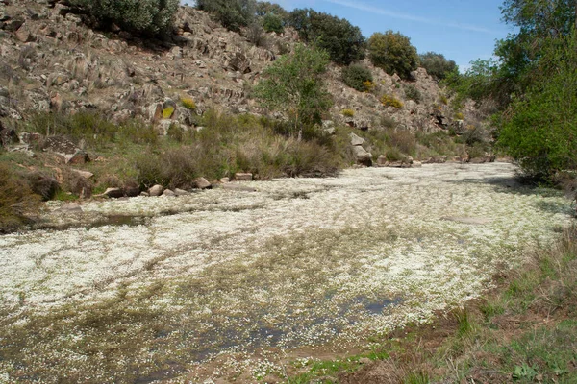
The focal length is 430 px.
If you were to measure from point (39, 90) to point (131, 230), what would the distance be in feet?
39.2

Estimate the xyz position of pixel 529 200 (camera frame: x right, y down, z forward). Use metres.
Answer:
(7.55, 0.26, 13.54)

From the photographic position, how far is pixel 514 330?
149 inches

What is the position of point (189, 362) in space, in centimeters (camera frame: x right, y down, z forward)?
(-92, 159, 403)

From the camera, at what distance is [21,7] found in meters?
24.5

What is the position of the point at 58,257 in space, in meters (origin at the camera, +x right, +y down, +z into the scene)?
(-3.71, 1.06, 6.96)

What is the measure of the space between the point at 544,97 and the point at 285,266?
9.78m

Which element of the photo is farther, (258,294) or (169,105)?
(169,105)

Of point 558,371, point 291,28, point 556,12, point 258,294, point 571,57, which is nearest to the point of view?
point 558,371

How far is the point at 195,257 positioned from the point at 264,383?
3839 mm

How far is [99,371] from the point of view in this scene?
385 cm

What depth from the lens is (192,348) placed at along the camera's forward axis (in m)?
4.30

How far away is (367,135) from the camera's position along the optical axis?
29594 mm

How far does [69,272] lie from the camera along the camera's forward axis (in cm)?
632

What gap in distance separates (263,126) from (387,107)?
20.6 meters

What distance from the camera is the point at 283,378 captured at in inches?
147

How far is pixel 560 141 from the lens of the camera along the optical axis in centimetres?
948

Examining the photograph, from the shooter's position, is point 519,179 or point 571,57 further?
point 519,179

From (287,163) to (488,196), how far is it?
8.32m

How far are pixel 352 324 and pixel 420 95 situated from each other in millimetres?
45272

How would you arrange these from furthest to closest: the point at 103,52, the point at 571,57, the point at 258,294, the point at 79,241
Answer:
the point at 103,52 → the point at 571,57 → the point at 79,241 → the point at 258,294

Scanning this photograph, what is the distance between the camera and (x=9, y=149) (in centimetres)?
1243

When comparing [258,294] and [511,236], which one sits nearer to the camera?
[258,294]
